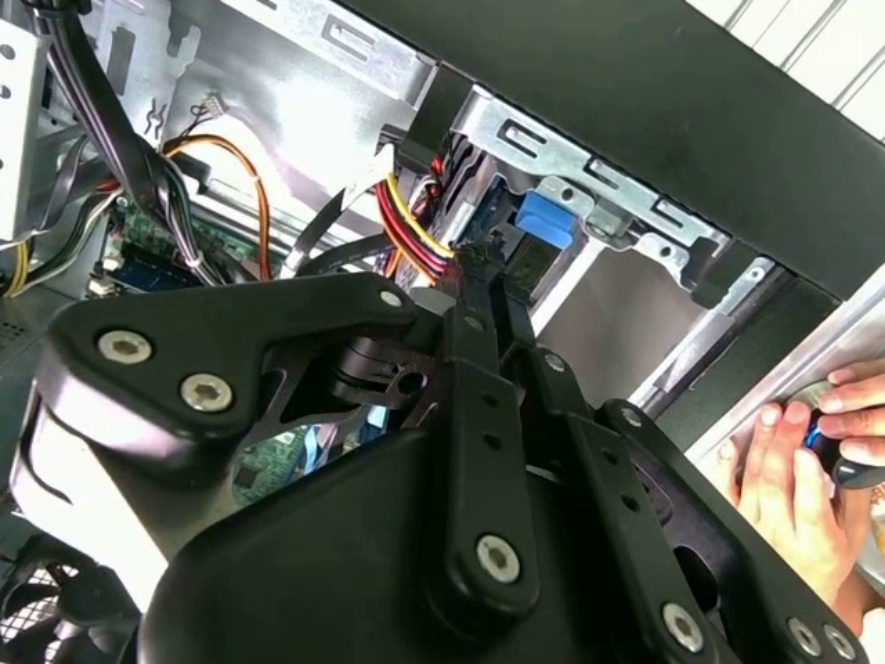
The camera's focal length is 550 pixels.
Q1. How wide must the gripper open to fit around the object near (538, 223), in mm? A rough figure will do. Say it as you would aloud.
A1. twelve millimetres

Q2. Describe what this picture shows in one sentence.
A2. A black robotic gripper reaches into an open computer case with cables and circuit boards inside, while a person's hands hold something at the right.

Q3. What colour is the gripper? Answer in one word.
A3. Black

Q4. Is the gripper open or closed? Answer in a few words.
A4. Closed, or nearly closed.

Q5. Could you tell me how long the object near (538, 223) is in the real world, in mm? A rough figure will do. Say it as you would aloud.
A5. seventeen millimetres

